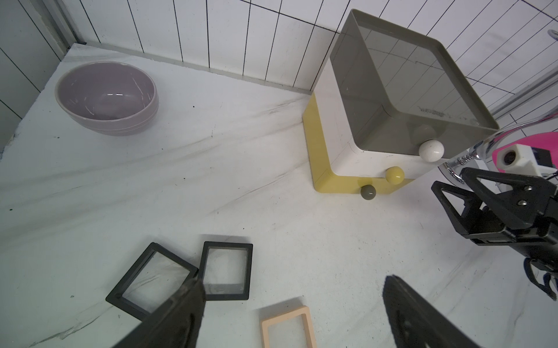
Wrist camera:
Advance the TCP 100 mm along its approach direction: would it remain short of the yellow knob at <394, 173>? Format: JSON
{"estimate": true}
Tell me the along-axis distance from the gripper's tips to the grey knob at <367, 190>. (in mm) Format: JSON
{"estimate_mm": 261}
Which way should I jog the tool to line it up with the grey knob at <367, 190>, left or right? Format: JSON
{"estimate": "right"}
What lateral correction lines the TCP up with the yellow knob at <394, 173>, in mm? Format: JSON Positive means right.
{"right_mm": 175}
